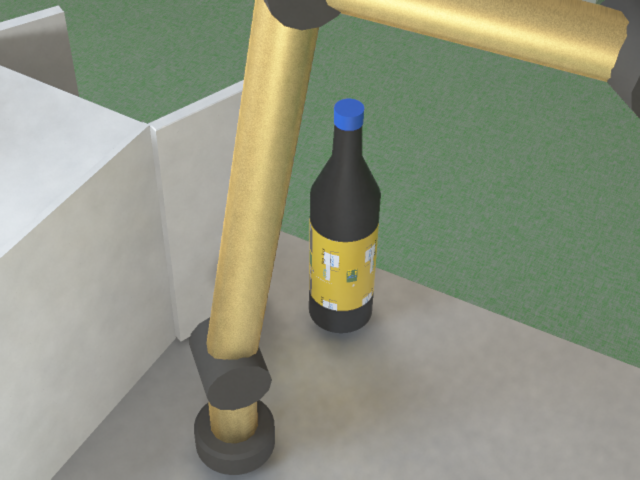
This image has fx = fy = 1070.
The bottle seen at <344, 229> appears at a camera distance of 1.125 m.
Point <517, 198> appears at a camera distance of 2.510 m.
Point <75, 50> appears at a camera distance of 2.908 m.
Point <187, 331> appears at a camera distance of 1.224 m.
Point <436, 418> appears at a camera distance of 1.160 m.
